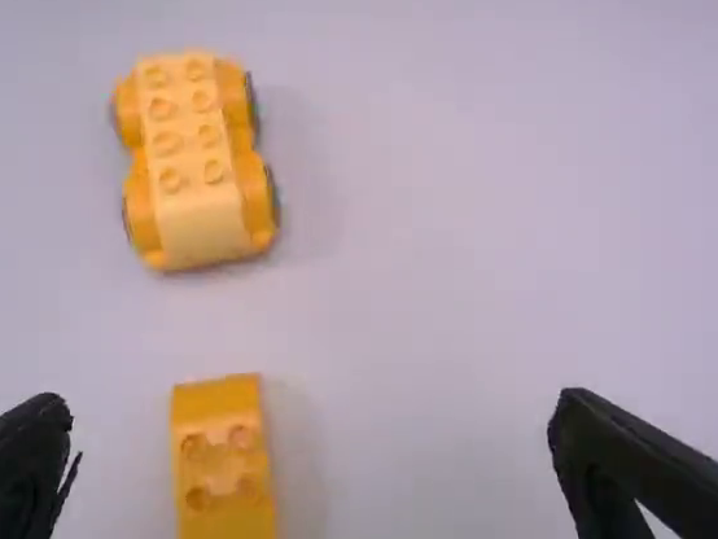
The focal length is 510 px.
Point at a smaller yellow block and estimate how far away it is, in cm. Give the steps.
Position in the image: (222, 456)
Edge pixels: (171, 463), (269, 455)
Apparent size = √((269 − 171)² + (463 − 455)²) = 98 px
Physical size ≈ 3.1 cm
Distance = focal length × physical size ÷ apparent size = 510 × 3.1 ÷ 98 = 16.1 cm
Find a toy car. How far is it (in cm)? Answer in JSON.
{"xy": [195, 156], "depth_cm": 19.8}
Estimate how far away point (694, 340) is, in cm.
22.3
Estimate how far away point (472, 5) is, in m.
0.290
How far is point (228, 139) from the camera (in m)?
0.203
